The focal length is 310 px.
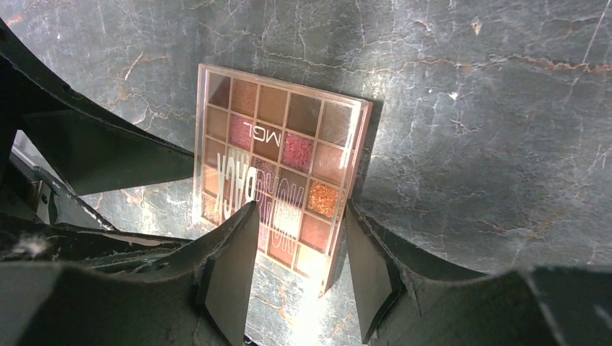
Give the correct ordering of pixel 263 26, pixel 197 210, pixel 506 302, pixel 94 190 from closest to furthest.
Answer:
pixel 506 302 → pixel 263 26 → pixel 94 190 → pixel 197 210

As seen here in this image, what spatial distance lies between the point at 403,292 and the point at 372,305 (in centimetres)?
3.1

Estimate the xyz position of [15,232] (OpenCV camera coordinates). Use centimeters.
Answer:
(-8.8, 1.8, 9.4)

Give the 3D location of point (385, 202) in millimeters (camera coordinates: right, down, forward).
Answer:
(37, 13, 143)

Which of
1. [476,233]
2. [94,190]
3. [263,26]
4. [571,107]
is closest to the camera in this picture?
[571,107]

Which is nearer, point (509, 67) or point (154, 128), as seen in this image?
point (509, 67)

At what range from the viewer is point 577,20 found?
3.75 inches

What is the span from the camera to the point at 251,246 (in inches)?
5.17

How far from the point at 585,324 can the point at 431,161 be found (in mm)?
103

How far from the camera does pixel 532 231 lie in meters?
0.114

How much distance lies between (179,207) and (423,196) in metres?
0.178

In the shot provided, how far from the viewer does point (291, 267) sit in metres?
0.178

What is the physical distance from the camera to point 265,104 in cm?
16.3

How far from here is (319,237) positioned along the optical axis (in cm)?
16.1

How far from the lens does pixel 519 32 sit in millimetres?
103

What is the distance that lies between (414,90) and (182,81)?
0.480ft

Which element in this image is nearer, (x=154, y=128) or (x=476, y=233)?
(x=476, y=233)

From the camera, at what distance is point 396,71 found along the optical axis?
5.02 inches

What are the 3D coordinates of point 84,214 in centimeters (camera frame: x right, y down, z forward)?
(-23.7, 4.4, 33.3)

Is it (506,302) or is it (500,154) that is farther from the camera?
(500,154)

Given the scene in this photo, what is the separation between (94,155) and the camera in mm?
165

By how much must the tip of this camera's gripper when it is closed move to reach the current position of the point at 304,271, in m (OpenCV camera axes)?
(0.001, 0.037, 0.023)

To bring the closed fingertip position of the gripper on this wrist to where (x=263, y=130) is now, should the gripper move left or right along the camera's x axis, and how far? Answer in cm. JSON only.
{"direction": "left", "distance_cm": 2.0}

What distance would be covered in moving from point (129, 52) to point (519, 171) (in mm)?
251

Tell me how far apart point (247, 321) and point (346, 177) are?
0.453 feet

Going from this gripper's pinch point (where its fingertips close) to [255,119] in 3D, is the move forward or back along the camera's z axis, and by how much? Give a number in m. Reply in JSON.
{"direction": "forward", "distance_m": 0.019}

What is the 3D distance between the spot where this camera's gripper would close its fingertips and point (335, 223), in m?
0.019
